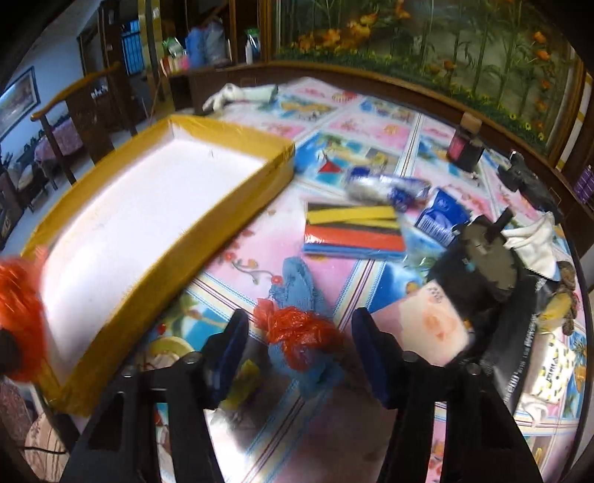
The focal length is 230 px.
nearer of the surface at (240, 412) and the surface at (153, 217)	The surface at (240, 412)
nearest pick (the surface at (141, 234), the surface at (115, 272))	The surface at (115, 272)
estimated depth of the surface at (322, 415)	4.3 in
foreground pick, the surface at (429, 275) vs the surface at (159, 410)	The surface at (159, 410)
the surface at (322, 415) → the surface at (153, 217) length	8.8 in
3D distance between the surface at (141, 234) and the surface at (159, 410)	6.1 in
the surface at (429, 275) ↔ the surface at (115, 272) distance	10.6 in
